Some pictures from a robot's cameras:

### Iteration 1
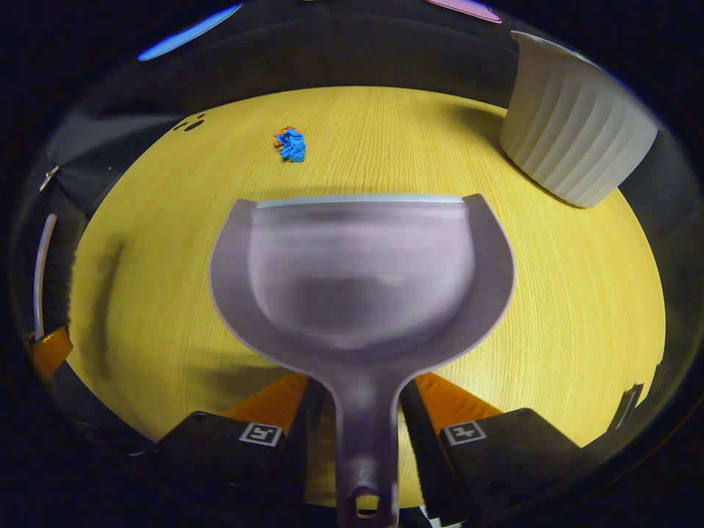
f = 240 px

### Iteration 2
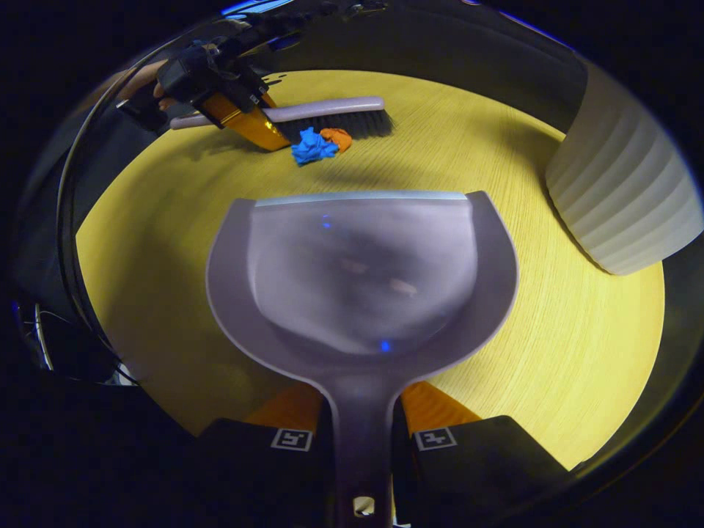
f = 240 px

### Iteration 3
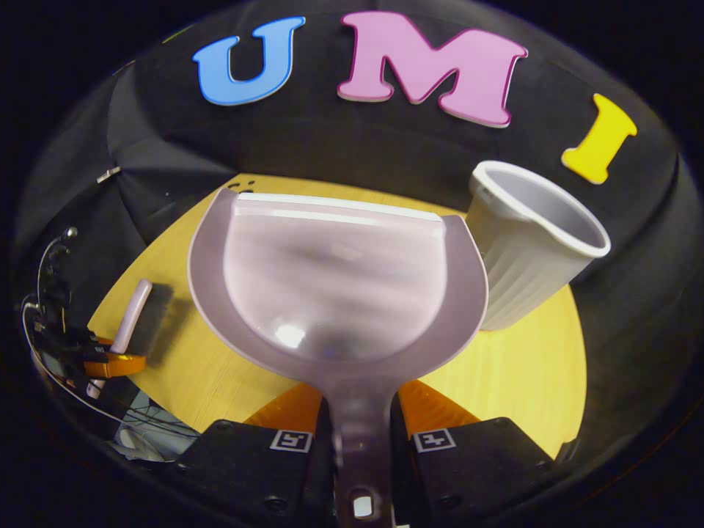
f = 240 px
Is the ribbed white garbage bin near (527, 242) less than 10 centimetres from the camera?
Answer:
no
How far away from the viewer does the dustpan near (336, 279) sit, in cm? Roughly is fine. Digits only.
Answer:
17
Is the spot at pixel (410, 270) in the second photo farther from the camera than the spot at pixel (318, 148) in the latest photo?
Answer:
no
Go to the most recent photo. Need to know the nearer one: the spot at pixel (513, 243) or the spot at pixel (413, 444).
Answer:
spot at pixel (413, 444)
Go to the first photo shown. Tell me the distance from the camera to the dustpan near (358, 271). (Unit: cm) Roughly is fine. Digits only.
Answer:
16
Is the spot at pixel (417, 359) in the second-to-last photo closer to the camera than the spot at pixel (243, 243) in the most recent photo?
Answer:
yes
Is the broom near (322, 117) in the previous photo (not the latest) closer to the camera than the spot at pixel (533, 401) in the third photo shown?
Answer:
yes
